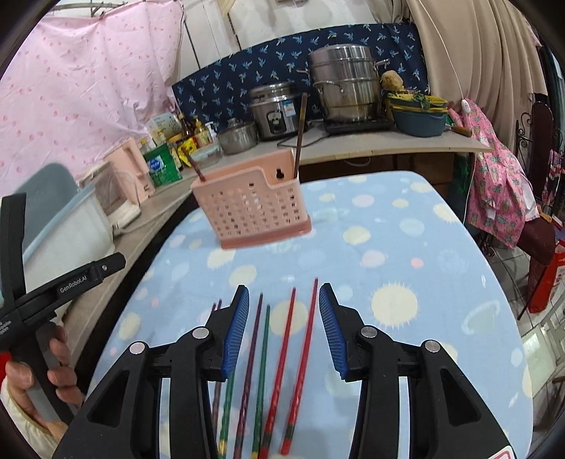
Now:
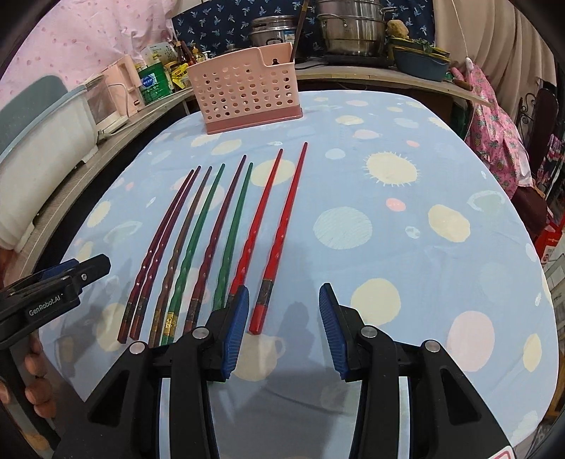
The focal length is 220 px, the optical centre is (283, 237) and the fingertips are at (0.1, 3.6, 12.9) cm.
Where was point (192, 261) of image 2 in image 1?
[231, 403]
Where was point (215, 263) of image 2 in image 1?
[250, 408]
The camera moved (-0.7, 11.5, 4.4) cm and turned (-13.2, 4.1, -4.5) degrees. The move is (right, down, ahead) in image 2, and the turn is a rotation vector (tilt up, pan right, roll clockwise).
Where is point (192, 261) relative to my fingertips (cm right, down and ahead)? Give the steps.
Same point in image 1: (231, 403)
Lens distortion: too large to triangulate
Estimated depth ≈ 18.2 cm
Right of the camera ≈ -8.1 cm
Down from the camera ≈ 2.1 cm
From the fingertips = (right, down, depth) − fingertips = (-8.1, 2.1, 18.2) − (0.1, 3.6, 12.9) = (-8.2, -1.5, 5.3) cm
If I closed now, would that point be between the fingertips? no
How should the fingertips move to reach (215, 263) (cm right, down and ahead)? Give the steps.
Same point in image 1: (250, 408)
Lens distortion: too large to triangulate
Estimated depth ≈ 17.7 cm
Right of the camera ≈ -5.8 cm
Down from the camera ≈ 2.2 cm
From the fingertips = (right, down, depth) − fingertips = (-5.8, 2.2, 17.7) − (0.1, 3.6, 12.9) = (-5.9, -1.4, 4.8) cm
If I closed now, would that point be between the fingertips? no
